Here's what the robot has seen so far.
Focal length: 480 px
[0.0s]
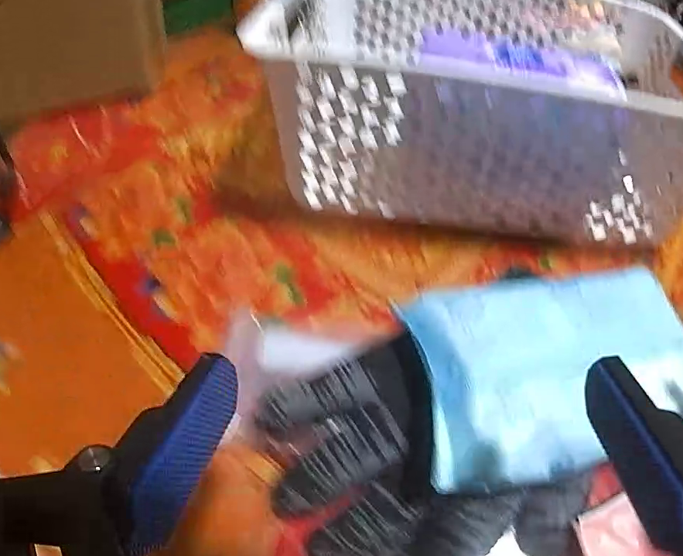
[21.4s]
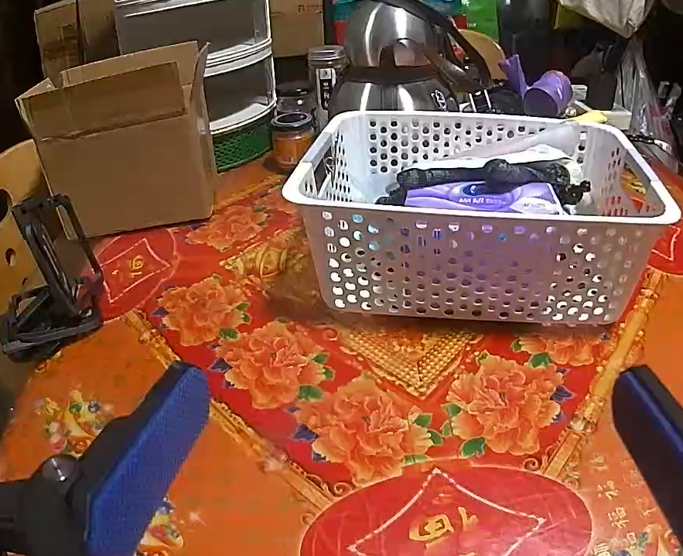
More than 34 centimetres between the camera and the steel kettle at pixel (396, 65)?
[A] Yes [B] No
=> A
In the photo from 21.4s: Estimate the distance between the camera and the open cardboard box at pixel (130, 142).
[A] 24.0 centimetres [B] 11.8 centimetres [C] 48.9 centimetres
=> C
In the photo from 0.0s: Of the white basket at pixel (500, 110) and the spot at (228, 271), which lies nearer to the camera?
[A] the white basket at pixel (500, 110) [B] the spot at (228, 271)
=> A
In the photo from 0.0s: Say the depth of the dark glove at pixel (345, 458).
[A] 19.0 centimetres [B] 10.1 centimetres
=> A
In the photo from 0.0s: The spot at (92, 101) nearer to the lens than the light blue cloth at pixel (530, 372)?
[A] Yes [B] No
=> B
